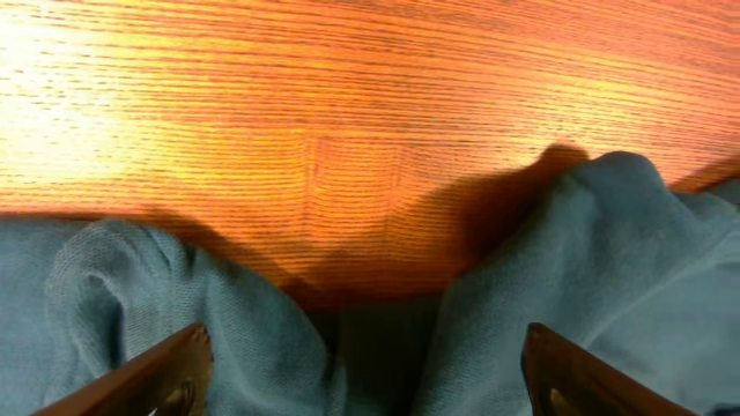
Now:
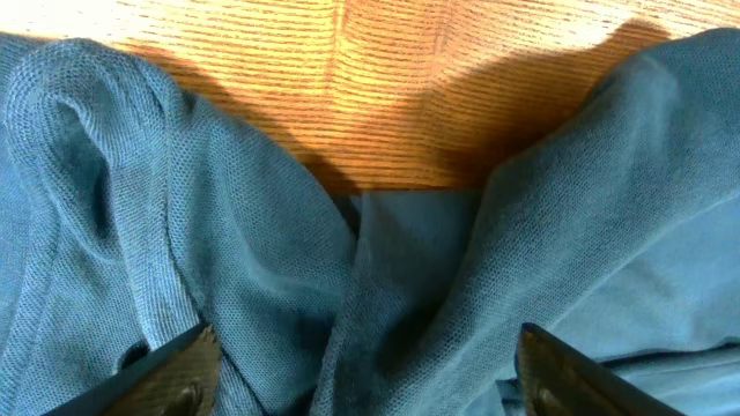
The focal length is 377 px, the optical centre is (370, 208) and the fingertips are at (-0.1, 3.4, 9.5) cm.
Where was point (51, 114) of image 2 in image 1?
[83, 283]
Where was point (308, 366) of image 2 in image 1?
out of view
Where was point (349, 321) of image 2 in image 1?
out of view
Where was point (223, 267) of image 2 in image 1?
[219, 386]
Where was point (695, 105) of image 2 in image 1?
[611, 215]
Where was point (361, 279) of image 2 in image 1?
[337, 395]
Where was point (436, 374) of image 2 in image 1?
out of view
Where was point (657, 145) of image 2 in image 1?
[583, 253]
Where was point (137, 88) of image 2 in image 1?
[149, 251]
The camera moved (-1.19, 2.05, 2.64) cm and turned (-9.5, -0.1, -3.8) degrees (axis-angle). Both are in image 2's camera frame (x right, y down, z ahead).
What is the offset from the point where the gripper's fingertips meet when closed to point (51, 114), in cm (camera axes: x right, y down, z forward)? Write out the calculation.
In image 1: (83, 283)
Lens distortion: small
Without the rotation = (83, 283) rotated by (9.5, 0.1, 3.8) degrees = (86, 201)
Disparity in y = 201 - 114 = 87 px
Pixels from centre = 201 - 208 = -7 px
Depth = (focal length * move down - pixels from centre * move ahead) / disparity = (377 * 2.05 - (-7) * 2.64) / 87 = (772.85 - (-18.48)) / 87 = 791.33 / 87 = 9.1 cm
Right of the camera = (x - centre x) * depth / focal length = (51 - 370) * 9.1 / 377 = -7.7 cm
Down from the camera = (y - centre y) * depth / focal length = (114 - 208) * 9.1 / 377 = -2.3 cm
From the fingertips = (right, down, depth) - fingertips = (-7.7, -2.3, 9.1) - (-0.1, 3.4, 9.5) = (-7.6, -5.7, -0.4) cm
Between the fingers? no
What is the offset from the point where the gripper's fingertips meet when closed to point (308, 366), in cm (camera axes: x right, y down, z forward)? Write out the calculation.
In image 1: out of view, so can't triangulate
Estimated depth: about 13.9 cm
Right of the camera = (x - centre x) * depth / focal length = (308 - 370) * 13.9 / 377 = -2.3 cm
Down from the camera = (y - centre y) * depth / focal length = (366 - 208) * 13.9 / 377 = 5.8 cm
From the fingertips = (right, down, depth) - fingertips = (-2.3, 5.8, 13.9) - (-0.1, 3.4, 9.5) = (-2.2, 2.4, 4.4) cm
Between the fingers? no
